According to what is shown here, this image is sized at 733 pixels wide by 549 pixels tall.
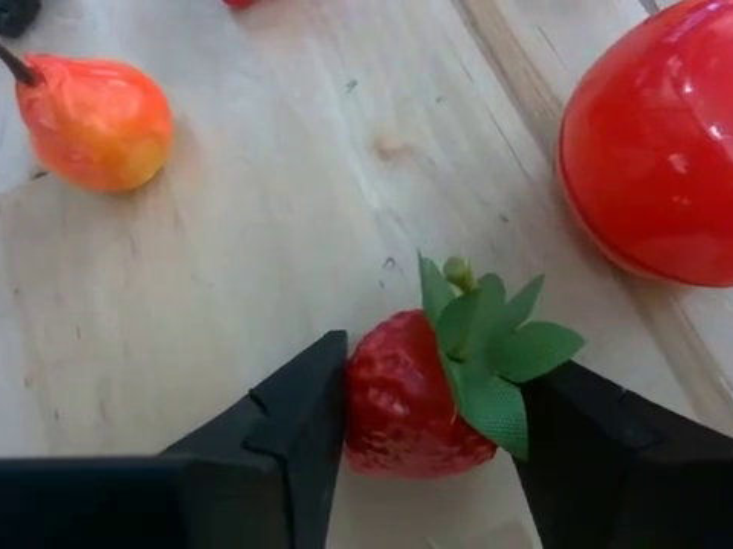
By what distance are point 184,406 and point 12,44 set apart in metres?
0.116

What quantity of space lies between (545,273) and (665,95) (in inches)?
1.80

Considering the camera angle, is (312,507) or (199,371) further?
(199,371)

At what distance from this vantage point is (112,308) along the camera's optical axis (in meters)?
0.123

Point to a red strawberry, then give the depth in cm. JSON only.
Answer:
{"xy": [411, 400], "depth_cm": 8.7}

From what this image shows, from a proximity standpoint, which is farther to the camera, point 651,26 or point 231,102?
point 231,102

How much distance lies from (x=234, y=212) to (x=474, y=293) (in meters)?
0.066

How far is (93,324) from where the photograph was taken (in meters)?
0.122

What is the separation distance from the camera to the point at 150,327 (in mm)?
120

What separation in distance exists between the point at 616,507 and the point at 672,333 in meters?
0.060

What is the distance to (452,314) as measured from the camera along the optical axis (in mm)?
87

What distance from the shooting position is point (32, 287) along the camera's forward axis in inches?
4.97

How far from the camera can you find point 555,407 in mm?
77

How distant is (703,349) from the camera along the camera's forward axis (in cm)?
10.5

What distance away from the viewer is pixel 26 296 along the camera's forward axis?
126mm

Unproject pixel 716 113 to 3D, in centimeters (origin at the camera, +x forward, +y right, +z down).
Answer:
(7.4, 5.4, -2.5)

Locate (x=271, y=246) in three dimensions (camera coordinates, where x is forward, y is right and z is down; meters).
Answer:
(0.122, -0.023, -0.007)

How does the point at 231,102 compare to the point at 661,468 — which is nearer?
the point at 661,468

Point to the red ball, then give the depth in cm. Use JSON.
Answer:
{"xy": [723, 138], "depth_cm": 7.3}
